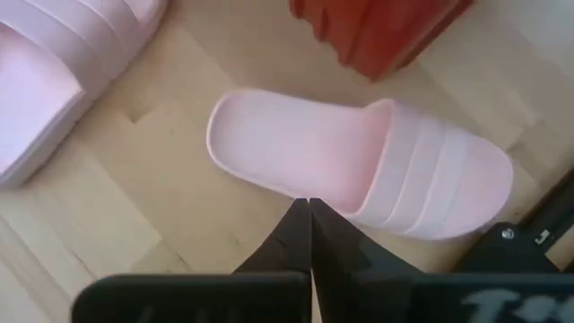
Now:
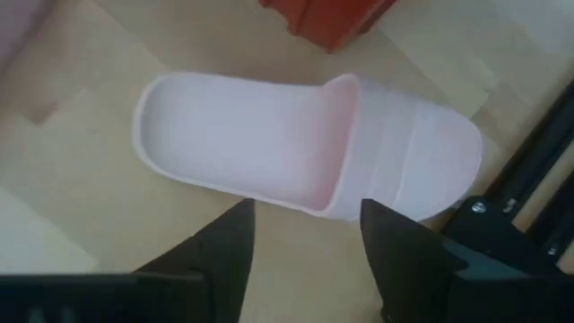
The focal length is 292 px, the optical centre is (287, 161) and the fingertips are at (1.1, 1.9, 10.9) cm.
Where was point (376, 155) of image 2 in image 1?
[406, 172]
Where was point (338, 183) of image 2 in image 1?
[369, 192]
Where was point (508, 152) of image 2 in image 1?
[542, 185]
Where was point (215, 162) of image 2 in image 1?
[269, 165]
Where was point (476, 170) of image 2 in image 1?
[506, 198]
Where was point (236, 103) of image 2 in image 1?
[290, 117]
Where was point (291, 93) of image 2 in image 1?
[337, 113]
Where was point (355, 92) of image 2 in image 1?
[391, 116]
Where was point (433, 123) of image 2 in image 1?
[463, 148]
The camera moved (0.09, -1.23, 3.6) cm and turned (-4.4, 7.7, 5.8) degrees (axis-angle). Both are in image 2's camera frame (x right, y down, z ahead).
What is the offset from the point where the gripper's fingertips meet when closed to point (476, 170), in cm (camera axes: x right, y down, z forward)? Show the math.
In image 1: (506, 198)
Lens distortion: small
Without the rotation = (506, 198) rotated by (4.4, -7.7, -5.8) degrees = (451, 155)
Disparity in x = 451 − 476 = -25 px
Pixels from centre = 451 − 287 = 164 px
Depth = (focal length × move right − pixels from centre × move ahead) / disparity = (292 × 0.09 − 164 × 3.6) / (-25) = (26.28 − 590.4) / (-25) = -564.12 / (-25) = 22.6 cm
Right of the camera ≈ 14.8 cm
Down from the camera ≈ 0.7 cm
Offset = (right, down, depth) − fingertips = (14.8, 0.7, 22.6) − (1.1, 1.9, 10.9) = (13.7, -1.2, 11.7) cm
Would the fingertips close on that exact spot? no
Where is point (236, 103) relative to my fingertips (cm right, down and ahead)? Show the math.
In image 1: (290, 117)
Lens distortion: small
Without the rotation = (290, 117) rotated by (4.4, -7.7, -5.8) degrees = (245, 95)
Disparity in x = 245 − 236 = 9 px, too small to triangulate
Depth ≈ 22.3 cm
Right of the camera = (x − centre x) × depth / focal length = (236 − 287) × 22.3 / 292 = -3.9 cm
Down from the camera = (y − centre y) × depth / focal length = (103 − 161) × 22.3 / 292 = -4.4 cm
Offset = (right, down, depth) − fingertips = (-3.9, -4.4, 22.3) − (1.1, 1.9, 10.9) = (-5.0, -6.3, 11.4) cm
Would the fingertips close on that exact spot? no
